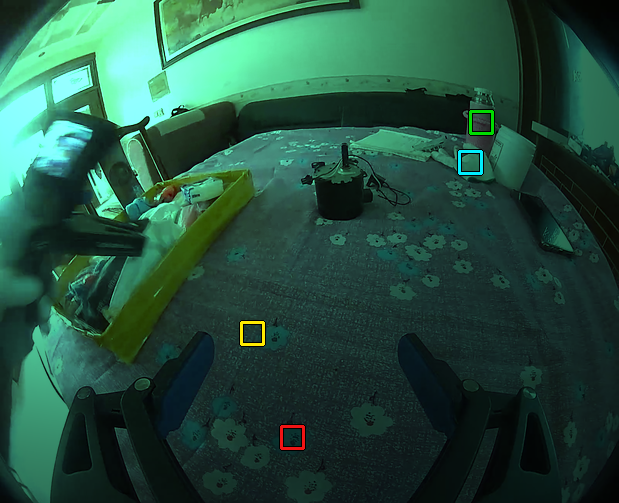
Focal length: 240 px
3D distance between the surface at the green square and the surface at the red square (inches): 25.6
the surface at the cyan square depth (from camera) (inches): 12.8
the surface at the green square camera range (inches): 14.1
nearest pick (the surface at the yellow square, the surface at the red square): surface at the red square
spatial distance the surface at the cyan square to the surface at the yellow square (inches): 17.5
